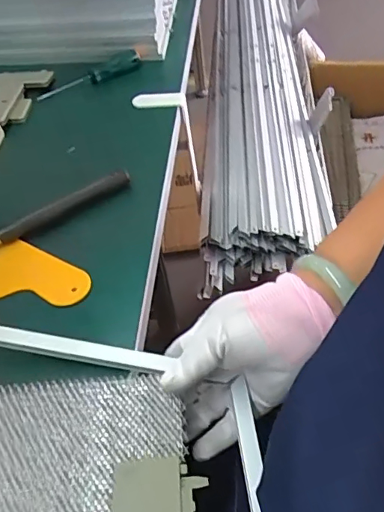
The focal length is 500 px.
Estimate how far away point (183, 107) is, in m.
0.62
